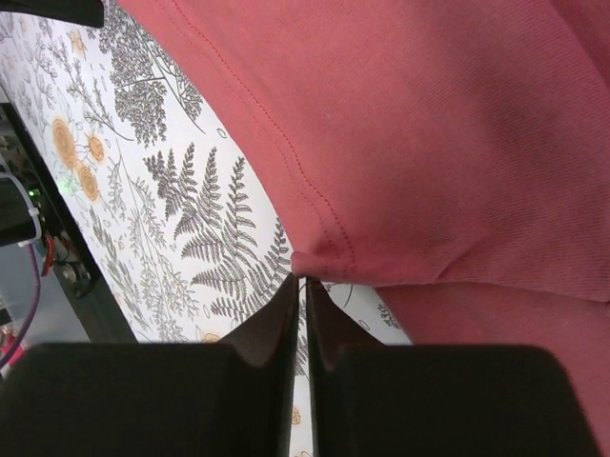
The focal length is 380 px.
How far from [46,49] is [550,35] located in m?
0.319

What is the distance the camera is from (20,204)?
1.105 feet

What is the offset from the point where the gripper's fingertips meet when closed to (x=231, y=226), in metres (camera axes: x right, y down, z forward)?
(-0.037, -0.023, 0.047)

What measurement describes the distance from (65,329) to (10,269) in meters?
0.182

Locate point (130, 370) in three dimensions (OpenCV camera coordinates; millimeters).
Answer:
(-15, 12, 33)

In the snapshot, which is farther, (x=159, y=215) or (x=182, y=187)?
(x=159, y=215)

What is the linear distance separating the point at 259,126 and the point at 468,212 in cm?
8.5

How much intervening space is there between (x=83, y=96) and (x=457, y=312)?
0.888 ft

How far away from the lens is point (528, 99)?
87 mm

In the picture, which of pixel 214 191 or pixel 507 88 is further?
pixel 214 191

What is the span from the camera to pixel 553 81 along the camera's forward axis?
0.083m

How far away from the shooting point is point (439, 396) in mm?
31

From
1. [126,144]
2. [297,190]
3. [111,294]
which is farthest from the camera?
[111,294]

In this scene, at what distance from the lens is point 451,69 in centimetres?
9.4

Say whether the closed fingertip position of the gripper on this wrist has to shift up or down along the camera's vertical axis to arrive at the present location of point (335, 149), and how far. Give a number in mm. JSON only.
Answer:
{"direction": "up", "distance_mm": 47}

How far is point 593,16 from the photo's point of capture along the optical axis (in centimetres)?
8.1

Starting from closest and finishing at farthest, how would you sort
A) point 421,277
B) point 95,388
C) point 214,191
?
1. point 95,388
2. point 421,277
3. point 214,191

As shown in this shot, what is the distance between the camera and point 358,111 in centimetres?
11.5

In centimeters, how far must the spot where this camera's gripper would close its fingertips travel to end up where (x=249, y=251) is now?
5.3

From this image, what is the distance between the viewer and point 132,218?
262 mm

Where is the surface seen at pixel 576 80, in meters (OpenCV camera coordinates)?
(0.059, -0.033, 0.081)

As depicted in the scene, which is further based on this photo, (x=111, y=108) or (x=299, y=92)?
(x=111, y=108)

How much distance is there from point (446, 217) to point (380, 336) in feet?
0.225

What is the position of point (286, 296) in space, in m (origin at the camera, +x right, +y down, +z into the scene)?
(-0.006, 0.020, 0.115)

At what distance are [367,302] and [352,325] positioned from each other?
6.4 centimetres

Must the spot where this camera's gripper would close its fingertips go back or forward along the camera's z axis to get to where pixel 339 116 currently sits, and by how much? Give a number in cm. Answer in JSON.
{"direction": "back", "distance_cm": 2.9}

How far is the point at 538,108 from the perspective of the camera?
8.6 centimetres
